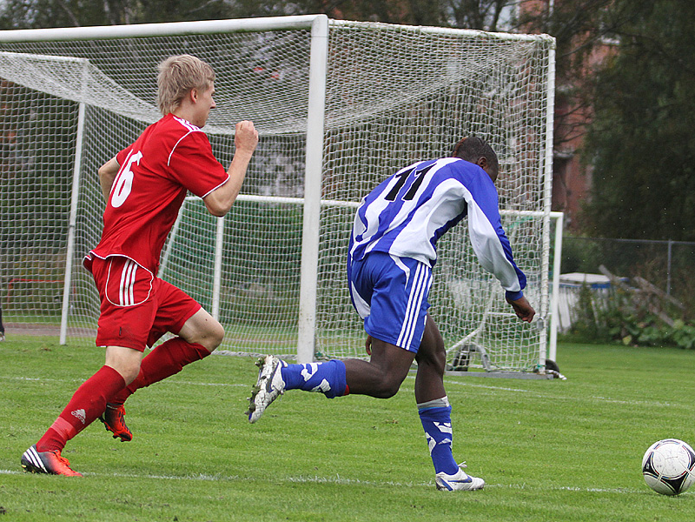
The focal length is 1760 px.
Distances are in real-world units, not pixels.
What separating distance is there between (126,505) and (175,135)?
6.35 ft

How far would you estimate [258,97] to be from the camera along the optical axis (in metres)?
20.8

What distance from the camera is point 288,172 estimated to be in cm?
2810

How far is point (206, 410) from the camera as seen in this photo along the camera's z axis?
1291 centimetres

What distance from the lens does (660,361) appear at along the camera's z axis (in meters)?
30.0

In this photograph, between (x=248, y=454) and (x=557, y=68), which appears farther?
(x=557, y=68)

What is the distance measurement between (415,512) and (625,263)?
3242cm

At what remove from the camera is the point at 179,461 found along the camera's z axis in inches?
357

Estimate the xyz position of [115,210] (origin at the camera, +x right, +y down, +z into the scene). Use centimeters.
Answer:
(-105, -23, 799)

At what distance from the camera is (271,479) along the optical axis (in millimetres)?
8292

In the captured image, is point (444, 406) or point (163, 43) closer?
point (444, 406)

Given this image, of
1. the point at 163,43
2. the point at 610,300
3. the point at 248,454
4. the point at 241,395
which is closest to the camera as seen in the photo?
the point at 248,454

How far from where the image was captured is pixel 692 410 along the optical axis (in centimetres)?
1633

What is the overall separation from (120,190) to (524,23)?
2922cm

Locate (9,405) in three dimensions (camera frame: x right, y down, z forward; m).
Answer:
(-2.33, 1.00, 12.14)

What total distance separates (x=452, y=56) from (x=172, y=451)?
10975mm

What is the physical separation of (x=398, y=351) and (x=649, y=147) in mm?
34021

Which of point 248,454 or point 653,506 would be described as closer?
point 653,506

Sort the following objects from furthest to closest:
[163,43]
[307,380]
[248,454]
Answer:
[163,43] > [248,454] > [307,380]

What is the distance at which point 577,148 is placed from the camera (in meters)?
45.0

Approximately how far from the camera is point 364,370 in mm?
7742

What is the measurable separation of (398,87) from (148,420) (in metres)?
9.17

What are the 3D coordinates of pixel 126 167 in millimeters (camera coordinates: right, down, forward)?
(-1016, -429, 8095)
